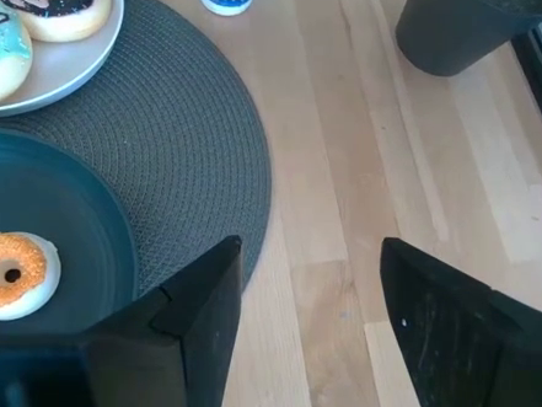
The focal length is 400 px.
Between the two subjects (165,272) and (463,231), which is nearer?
(165,272)

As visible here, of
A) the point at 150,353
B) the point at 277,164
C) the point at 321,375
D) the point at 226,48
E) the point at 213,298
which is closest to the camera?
the point at 150,353

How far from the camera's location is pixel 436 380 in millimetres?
79

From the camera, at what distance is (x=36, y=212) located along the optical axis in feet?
0.831

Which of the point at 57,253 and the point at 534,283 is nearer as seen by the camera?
the point at 57,253

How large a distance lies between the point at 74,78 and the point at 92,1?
6.1 centimetres

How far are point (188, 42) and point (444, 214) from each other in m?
0.258

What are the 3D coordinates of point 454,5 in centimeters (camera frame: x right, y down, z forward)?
(14.4, -15.5, 30.6)

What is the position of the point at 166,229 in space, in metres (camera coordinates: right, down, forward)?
(-0.072, 0.018, 0.277)

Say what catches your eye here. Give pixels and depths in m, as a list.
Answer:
- white plate [66, 68]: 0.293 m
- orange donut [7, 273]: 0.229 m
- round grey mat [171, 161]: 0.294 m

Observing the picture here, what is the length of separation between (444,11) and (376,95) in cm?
8.4

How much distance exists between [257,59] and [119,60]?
11.3 centimetres

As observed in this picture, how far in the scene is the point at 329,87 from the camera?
35.0 centimetres

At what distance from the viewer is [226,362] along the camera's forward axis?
0.296 ft

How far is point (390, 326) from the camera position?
288mm

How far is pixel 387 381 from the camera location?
0.899 feet

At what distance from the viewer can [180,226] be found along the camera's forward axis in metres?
0.279

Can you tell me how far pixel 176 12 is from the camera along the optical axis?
340mm
